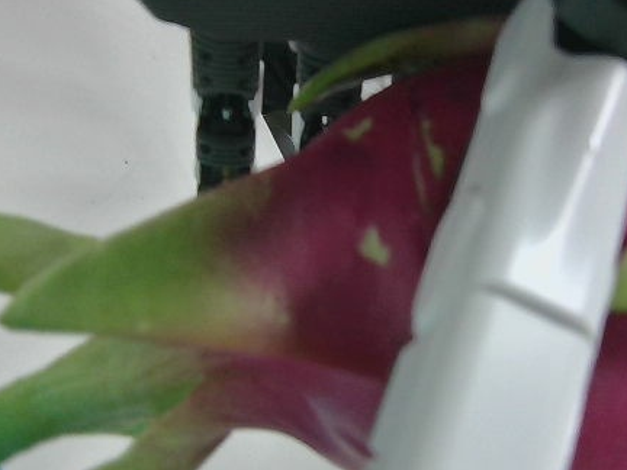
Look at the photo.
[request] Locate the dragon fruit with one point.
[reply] (363, 250)
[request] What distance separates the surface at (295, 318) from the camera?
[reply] around 9.2 centimeters
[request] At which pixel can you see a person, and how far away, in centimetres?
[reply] not found
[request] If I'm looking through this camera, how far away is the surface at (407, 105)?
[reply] around 9.1 centimeters
